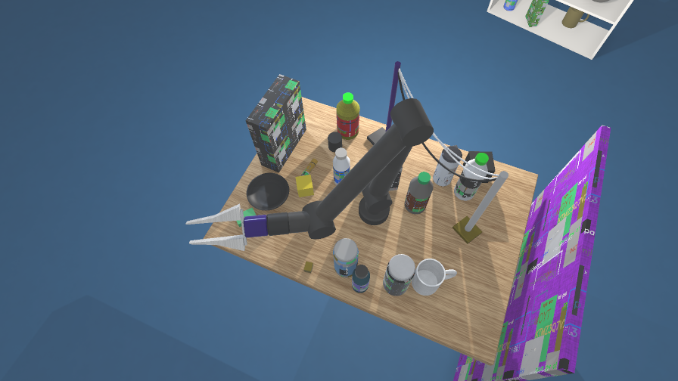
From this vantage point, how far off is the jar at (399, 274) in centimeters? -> 89.8
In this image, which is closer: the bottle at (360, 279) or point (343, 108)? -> bottle at (360, 279)
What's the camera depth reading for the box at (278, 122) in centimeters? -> 105.9
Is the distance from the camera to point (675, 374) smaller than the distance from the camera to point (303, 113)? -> No
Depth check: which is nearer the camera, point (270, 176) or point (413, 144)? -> point (413, 144)
